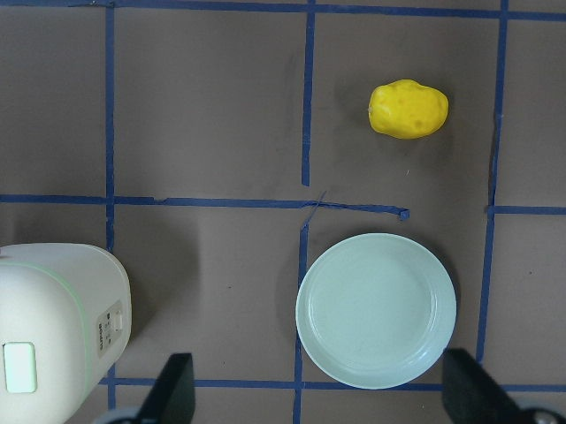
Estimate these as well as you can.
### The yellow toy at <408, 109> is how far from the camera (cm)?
45.1 cm

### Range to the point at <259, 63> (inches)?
19.6 in

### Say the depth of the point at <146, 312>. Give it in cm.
52.7 cm

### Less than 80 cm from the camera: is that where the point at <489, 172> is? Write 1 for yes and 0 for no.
1

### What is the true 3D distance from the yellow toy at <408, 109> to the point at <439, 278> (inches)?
8.4 in

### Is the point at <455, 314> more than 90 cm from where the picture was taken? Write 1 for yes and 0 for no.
0

